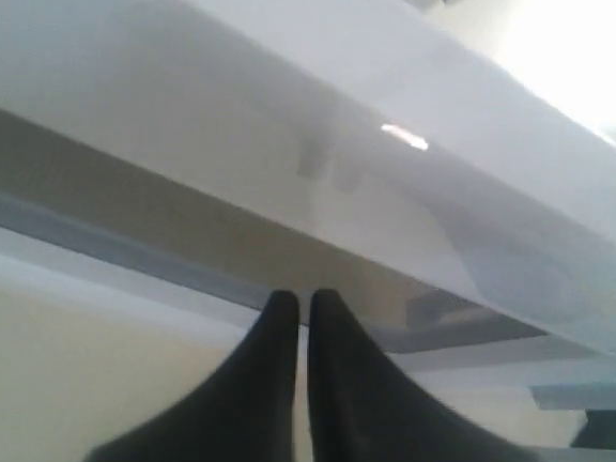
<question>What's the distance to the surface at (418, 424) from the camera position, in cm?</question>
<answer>6.7cm from the camera.</answer>
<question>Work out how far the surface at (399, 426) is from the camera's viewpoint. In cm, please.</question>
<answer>It's roughly 6.6cm from the lens.</answer>
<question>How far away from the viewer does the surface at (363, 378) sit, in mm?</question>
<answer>Depth: 81mm.</answer>
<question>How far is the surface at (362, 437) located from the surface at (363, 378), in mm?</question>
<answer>It's about 19mm.</answer>
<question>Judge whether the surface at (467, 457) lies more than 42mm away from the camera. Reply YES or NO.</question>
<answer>YES</answer>
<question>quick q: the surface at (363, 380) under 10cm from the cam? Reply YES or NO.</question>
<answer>YES</answer>
